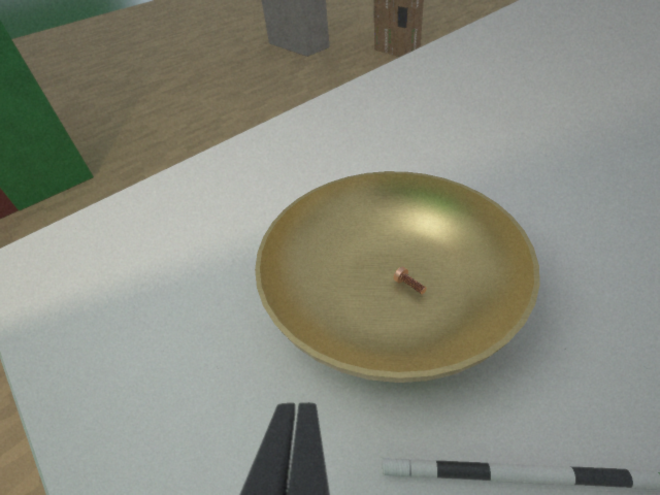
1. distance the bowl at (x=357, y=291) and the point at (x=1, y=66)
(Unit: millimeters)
Roughly 1725 millimeters
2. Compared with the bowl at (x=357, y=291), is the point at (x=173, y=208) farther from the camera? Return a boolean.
True
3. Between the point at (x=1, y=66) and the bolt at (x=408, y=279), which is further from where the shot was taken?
The point at (x=1, y=66)
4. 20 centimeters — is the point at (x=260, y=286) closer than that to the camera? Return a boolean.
False
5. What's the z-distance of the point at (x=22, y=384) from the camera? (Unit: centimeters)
Roughly 25.9 centimeters
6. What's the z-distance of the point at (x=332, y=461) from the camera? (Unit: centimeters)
Roughly 21.1 centimeters
